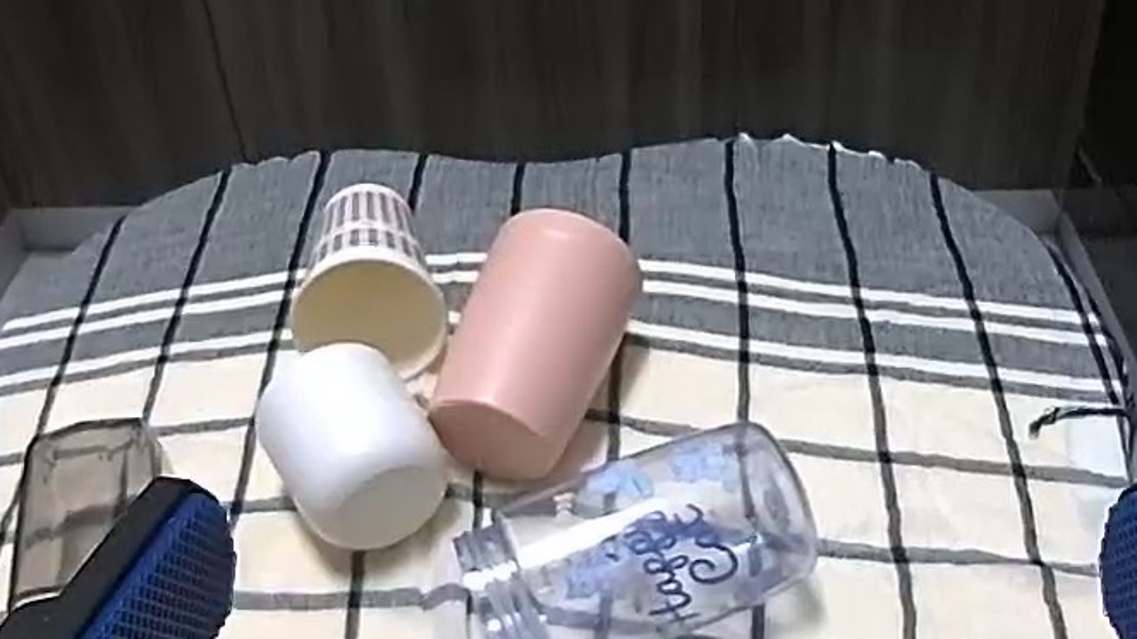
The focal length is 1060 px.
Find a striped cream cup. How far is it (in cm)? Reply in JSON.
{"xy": [368, 289], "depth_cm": 47.0}
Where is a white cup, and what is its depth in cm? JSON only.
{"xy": [351, 444], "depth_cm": 38.8}
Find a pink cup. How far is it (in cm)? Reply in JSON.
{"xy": [535, 315], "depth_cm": 44.6}
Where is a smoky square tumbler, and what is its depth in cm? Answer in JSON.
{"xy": [71, 495], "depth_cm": 36.9}
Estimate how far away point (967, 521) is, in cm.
42.1
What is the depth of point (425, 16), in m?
1.120
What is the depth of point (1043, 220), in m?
1.271
